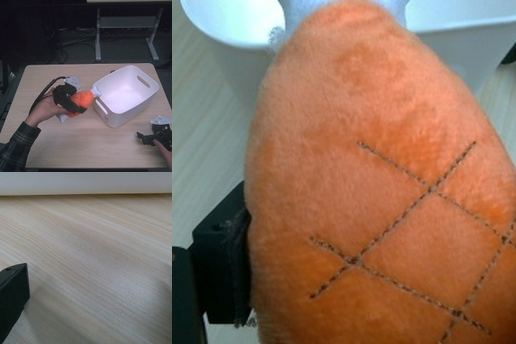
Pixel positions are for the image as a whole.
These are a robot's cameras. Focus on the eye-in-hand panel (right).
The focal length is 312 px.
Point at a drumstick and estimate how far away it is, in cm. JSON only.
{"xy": [379, 208], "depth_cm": 6.4}
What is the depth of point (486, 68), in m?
0.18
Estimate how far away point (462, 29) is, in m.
0.14
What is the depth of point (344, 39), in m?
0.07
